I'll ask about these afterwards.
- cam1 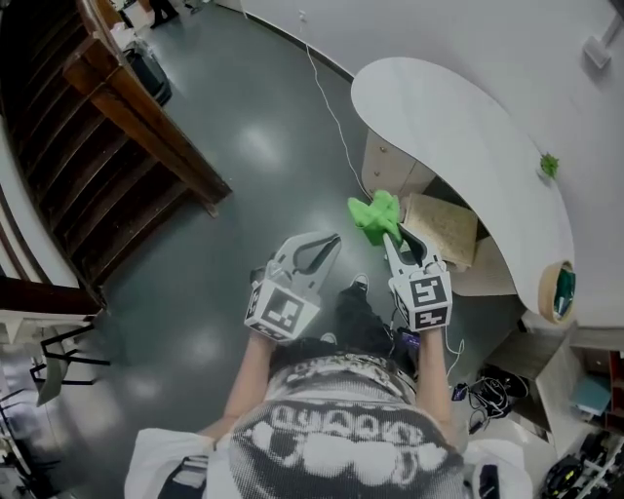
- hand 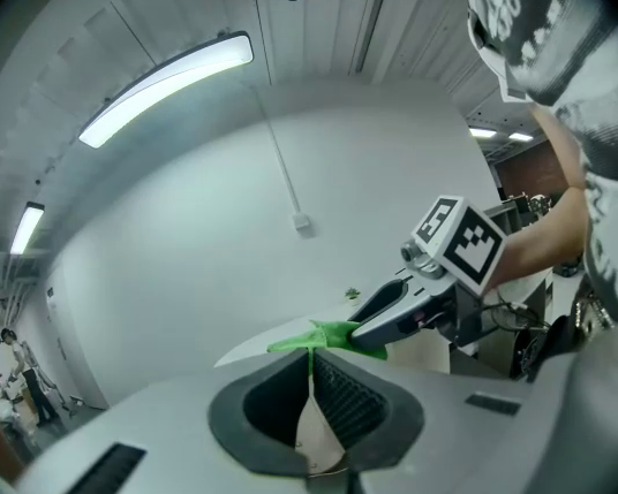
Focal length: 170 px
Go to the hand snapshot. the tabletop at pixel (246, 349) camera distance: 779 millimetres
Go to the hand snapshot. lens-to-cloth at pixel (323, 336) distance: 158 millimetres
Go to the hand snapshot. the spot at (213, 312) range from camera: 1035 millimetres
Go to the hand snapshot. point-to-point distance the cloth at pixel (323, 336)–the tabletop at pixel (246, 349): 834 millimetres
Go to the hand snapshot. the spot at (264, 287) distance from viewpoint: 1059 millimetres
